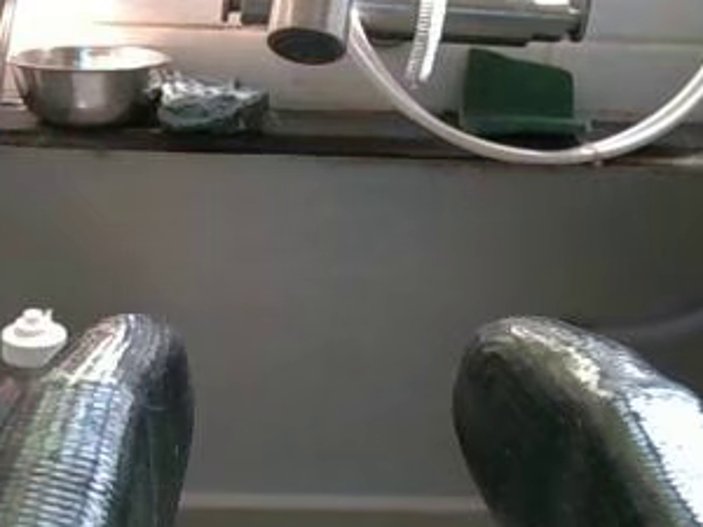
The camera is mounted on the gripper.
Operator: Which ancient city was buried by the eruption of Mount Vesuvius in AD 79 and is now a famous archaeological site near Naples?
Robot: The city was Pompeii.
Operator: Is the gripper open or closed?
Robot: The gripper is open, with a wide gap between its two fingers.
Operator: Which is nearer to us in this shot, the point at [64, 375] or the point at [90, 90]?
Robot: The point at [64, 375].
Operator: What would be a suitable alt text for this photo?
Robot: Two shiny, dark gripper fingers in front of a plain grey surface, with a metal bowl, a green object and a pale hose along a ledge behind.
Operator: Compute the depth of the bottle at [29, 345] in camera coordinates. In centimeters, please.
Robot: 40.2 centimeters.
Operator: Estimate the camera's range to the point at [561, 516]. In centimeters, please.
Robot: 7.9 centimeters.
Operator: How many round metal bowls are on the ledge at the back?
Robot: There is one round metal bowl on the ledge.
